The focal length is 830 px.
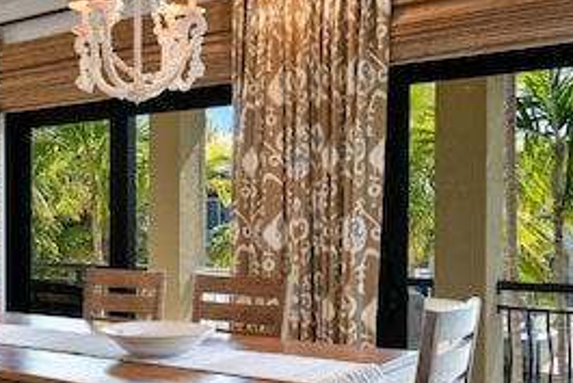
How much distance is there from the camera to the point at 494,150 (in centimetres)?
380

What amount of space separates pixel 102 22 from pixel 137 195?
2.15 meters

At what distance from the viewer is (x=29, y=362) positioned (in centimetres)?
225

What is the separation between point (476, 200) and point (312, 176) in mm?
726

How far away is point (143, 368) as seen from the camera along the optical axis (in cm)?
224

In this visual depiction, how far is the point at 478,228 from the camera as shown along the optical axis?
12.6 feet

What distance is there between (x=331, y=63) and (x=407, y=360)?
1581mm

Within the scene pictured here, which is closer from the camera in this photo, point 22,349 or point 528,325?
point 22,349

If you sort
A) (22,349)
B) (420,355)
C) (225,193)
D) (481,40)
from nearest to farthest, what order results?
(420,355) < (22,349) < (481,40) < (225,193)

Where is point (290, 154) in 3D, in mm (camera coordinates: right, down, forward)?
(9, -163, 3792)

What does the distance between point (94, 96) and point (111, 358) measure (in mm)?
2590

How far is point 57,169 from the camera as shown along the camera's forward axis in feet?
16.6

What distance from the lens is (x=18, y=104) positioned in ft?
16.0

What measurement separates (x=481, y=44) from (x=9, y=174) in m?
3.07

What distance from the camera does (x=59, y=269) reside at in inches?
198

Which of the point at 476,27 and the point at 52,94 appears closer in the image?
the point at 476,27

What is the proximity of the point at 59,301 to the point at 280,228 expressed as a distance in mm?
1927

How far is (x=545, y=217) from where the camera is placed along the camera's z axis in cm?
367

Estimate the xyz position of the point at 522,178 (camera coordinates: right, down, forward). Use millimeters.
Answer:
(975, -49, 3740)

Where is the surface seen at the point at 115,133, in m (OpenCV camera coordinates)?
(-1.01, -0.35, 4.79)

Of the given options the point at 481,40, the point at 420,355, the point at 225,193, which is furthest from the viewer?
the point at 225,193

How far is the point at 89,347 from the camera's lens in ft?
8.34
